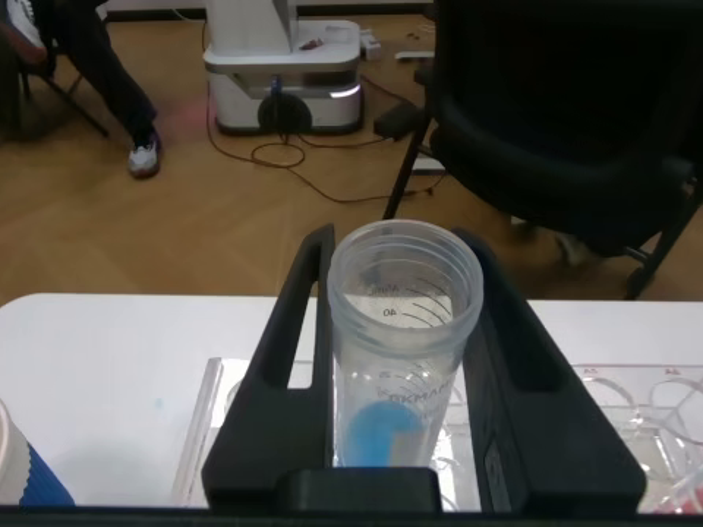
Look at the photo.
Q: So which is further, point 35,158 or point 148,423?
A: Point 35,158.
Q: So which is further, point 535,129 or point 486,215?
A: Point 486,215.
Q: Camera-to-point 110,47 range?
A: Around 1.6 m.
